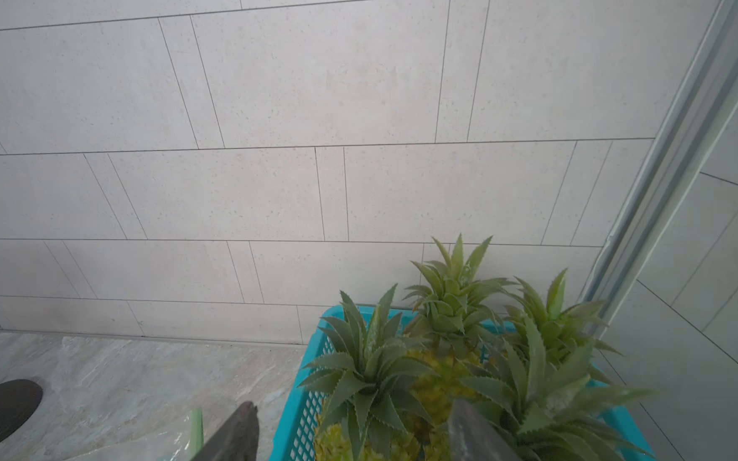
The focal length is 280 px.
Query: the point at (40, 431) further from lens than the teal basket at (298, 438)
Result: Yes.
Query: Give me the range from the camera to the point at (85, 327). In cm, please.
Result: 53.1
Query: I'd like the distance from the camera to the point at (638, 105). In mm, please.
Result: 325
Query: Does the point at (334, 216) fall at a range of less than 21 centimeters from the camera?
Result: No.
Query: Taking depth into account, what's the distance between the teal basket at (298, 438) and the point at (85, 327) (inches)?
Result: 22.0
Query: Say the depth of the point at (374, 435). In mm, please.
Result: 215
